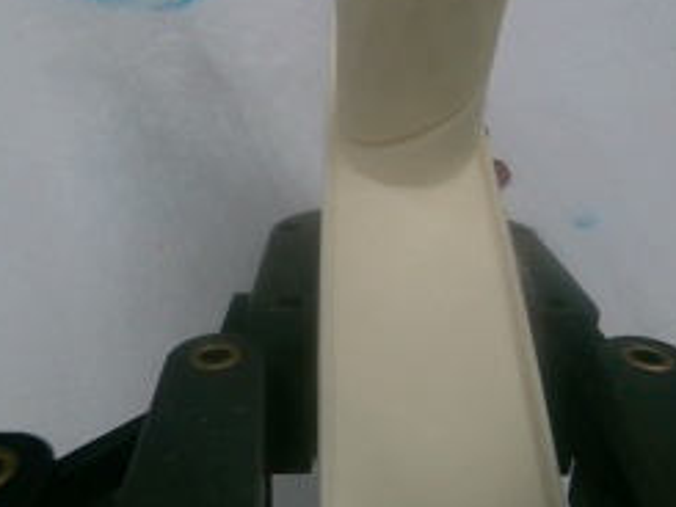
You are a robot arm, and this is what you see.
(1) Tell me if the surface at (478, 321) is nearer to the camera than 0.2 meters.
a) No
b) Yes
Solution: b)
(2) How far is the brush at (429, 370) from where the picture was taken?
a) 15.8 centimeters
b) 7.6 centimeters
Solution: b)
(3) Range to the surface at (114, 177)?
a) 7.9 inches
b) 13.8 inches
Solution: a)
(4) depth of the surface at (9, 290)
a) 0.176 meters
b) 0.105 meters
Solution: a)
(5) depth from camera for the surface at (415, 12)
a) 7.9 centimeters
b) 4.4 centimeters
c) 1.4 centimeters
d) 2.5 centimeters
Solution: a)
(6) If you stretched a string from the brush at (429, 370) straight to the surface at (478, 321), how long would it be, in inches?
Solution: 0.4 inches
